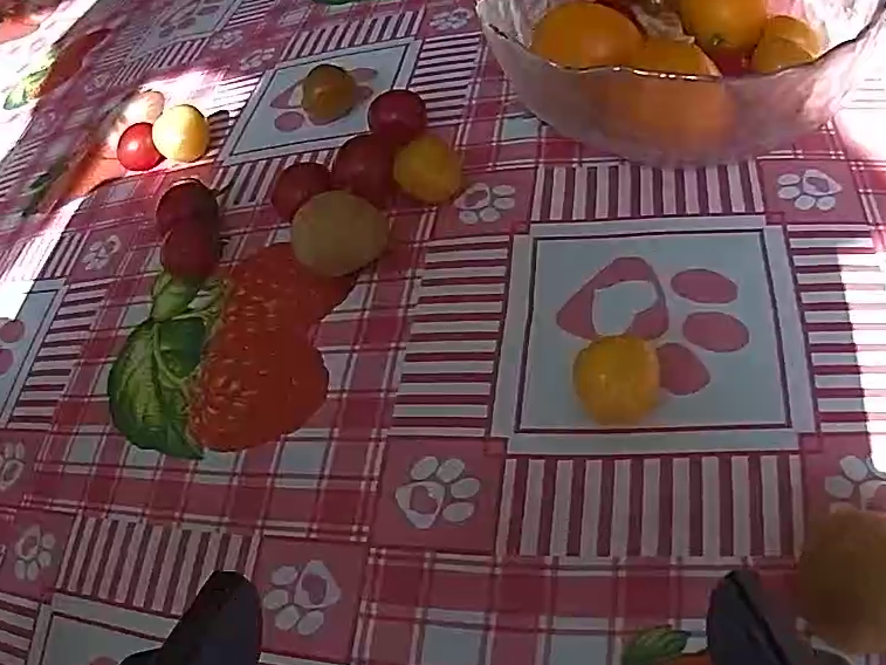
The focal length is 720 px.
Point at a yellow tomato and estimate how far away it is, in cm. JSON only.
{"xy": [613, 375], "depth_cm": 15.4}
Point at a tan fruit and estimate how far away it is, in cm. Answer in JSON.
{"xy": [340, 232], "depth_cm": 19.3}
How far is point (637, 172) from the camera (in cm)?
20.4
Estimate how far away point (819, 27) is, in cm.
20.1
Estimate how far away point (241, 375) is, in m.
0.198
